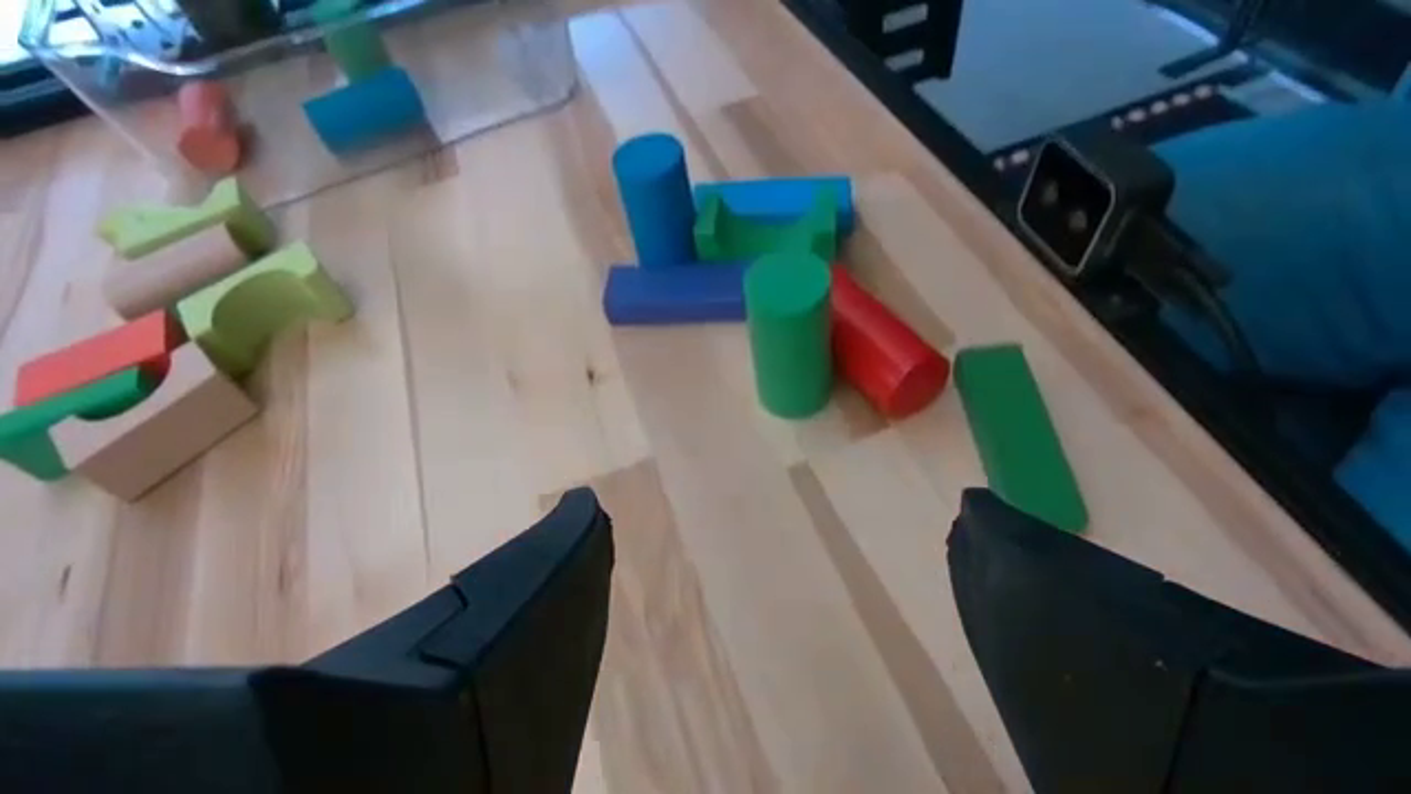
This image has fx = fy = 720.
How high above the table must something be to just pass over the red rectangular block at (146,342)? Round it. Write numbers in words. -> Three centimetres.
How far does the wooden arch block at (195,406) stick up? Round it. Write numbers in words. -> Three centimetres.
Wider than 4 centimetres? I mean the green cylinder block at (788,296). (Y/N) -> N.
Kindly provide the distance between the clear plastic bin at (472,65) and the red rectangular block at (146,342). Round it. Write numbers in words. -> Twenty-two centimetres.
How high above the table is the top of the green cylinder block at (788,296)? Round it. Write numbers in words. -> Six centimetres.
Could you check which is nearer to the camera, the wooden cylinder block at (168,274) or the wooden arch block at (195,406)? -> The wooden arch block.
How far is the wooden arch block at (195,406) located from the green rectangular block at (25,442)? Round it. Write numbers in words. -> Seven centimetres.
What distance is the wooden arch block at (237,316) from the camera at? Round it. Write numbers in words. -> Thirty-two centimetres.
